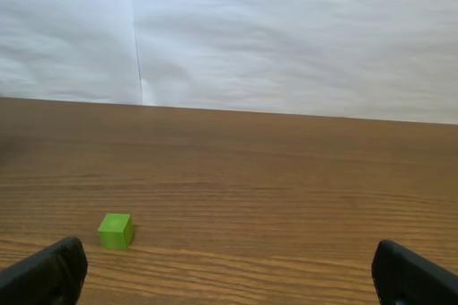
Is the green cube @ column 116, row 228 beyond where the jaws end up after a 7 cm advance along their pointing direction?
Yep.
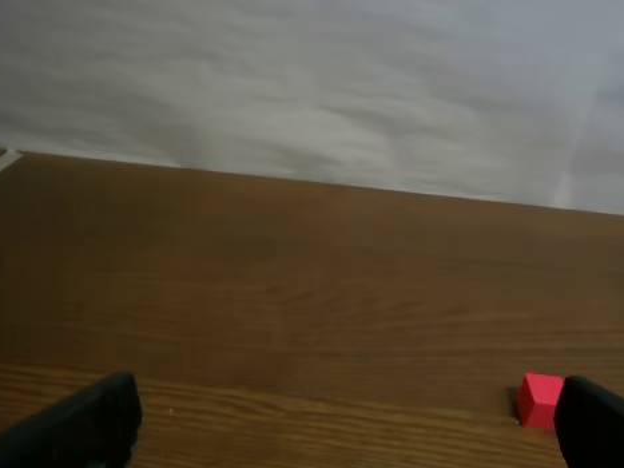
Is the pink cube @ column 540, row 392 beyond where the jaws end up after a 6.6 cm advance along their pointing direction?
Yep.
